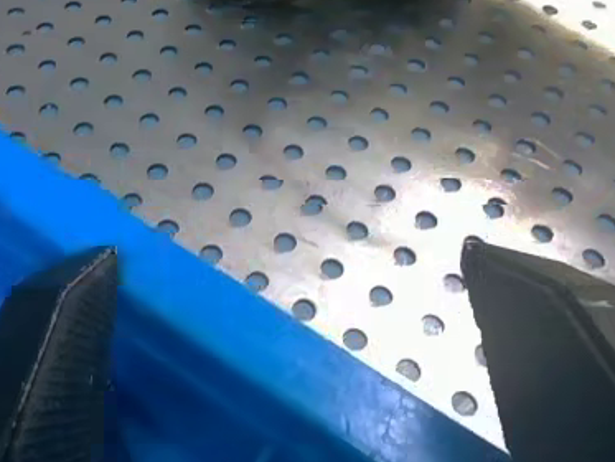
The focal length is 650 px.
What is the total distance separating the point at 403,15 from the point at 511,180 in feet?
0.266

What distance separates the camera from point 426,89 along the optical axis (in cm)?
22.5

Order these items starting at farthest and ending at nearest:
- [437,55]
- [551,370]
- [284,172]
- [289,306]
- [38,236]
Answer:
[437,55], [284,172], [289,306], [38,236], [551,370]

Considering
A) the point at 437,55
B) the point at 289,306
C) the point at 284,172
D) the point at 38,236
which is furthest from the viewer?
the point at 437,55

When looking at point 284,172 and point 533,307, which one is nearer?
point 533,307

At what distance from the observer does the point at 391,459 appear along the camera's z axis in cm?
9.4

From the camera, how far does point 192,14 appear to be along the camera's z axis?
0.234 meters

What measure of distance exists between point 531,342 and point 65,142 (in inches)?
6.06

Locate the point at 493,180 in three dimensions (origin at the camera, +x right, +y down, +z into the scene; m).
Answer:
(0.056, -0.015, 0.205)

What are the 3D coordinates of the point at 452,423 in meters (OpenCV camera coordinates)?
(0.021, 0.028, 0.099)

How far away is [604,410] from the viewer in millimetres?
72

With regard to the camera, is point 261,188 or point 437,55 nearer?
point 261,188

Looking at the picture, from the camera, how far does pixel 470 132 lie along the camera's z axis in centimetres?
21.5

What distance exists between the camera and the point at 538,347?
8.6 cm

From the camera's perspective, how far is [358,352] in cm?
16.7

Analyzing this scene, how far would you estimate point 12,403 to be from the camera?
61 millimetres

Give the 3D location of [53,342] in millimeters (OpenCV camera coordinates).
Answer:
(-29, 13, 70)

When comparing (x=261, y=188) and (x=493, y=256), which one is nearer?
(x=493, y=256)

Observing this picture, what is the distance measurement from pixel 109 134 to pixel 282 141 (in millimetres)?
55

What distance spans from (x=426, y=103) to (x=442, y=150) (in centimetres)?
2.1

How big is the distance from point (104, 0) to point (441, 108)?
0.130 meters

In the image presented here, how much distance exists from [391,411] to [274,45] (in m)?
0.162

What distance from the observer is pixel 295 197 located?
19.2cm
